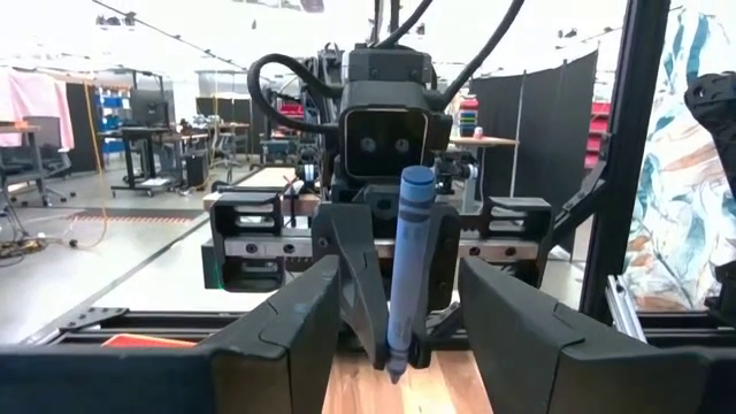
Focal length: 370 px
Prompt: For alignment with the blue crayon at pixel (418, 176), how much vertical motion in the tool frame does the gripper need? A rough figure will do.
Response: up: 1 in

Prompt: What depth does the camera see the blue crayon at pixel (418, 176) at? A rough figure will do.
Response: 4 in

